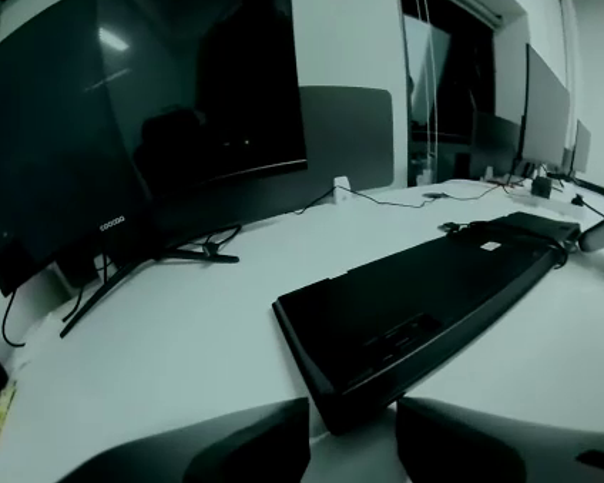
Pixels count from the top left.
[request] How far off is the point at x=507, y=244 from whoever took this picture? Report lengths in centimeters. Just the number.
[reply] 14.8
[request] depth of the point at x=490, y=366
Report lengths in centimeters. Just the number.
[reply] 8.7
[request] How distant is the point at x=240, y=194 from the point at x=524, y=184? Report lengths in centimeters. Just the number.
[reply] 96.2
[request] What's the 3D distance the point at x=490, y=366 to the point at x=240, y=214? Report lengths in centimeters. Just the number.
[reply] 48.2
